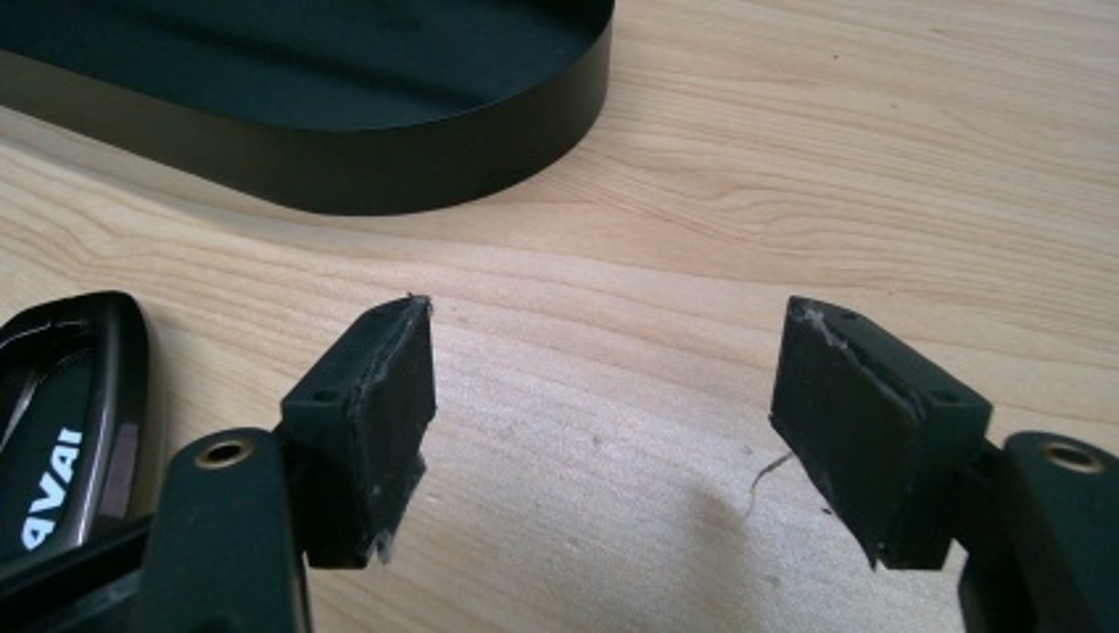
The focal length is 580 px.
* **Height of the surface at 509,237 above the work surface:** 0.0 cm
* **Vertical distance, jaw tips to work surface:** 2.6 cm
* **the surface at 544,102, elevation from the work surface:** 2.5 cm
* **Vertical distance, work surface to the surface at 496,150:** 1.6 cm
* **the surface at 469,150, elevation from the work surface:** 1.9 cm
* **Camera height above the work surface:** 12.0 cm
